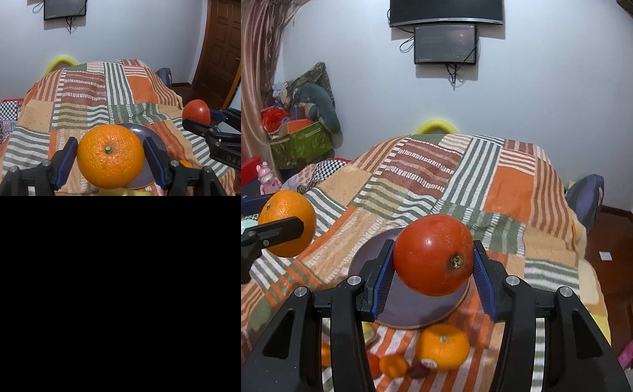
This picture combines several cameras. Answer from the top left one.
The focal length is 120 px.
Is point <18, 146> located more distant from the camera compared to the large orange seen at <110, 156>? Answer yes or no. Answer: Yes.
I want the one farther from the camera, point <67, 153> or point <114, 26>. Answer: Point <114, 26>.
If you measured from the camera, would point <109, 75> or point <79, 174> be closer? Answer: Point <79, 174>.
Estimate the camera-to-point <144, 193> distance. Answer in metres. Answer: 0.175 metres.
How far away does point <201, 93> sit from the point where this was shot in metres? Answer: 1.815 metres.
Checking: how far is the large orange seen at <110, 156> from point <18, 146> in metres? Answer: 0.292 metres.
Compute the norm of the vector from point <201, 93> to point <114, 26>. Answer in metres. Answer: 1.766 metres.
